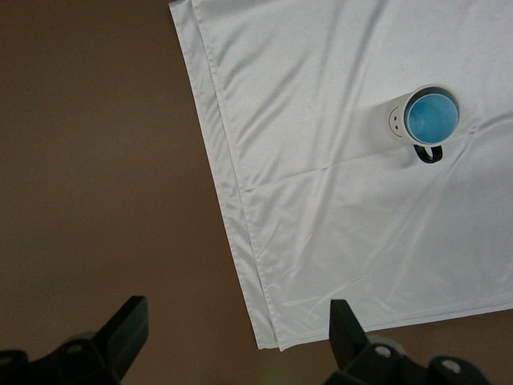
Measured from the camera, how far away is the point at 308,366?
0.655 meters

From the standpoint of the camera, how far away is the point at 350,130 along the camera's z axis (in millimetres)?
565

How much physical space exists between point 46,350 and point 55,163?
40.4cm

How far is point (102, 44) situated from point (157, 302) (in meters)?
0.503

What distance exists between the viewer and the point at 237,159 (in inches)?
22.84

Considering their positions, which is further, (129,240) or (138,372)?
(138,372)

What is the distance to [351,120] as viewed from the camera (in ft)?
1.842

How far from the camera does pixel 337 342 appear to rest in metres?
0.137

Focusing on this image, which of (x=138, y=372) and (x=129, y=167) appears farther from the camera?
(x=138, y=372)

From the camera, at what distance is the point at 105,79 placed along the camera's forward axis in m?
0.561

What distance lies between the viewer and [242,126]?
0.569 meters

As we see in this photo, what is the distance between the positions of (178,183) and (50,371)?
0.508m

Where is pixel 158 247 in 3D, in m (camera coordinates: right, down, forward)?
(-0.200, 0.102, 0.616)

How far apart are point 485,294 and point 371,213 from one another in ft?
0.946

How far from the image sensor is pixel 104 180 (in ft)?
1.950

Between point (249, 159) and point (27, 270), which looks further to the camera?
point (27, 270)

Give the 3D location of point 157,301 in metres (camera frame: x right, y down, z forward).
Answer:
(-0.209, 0.216, 0.637)
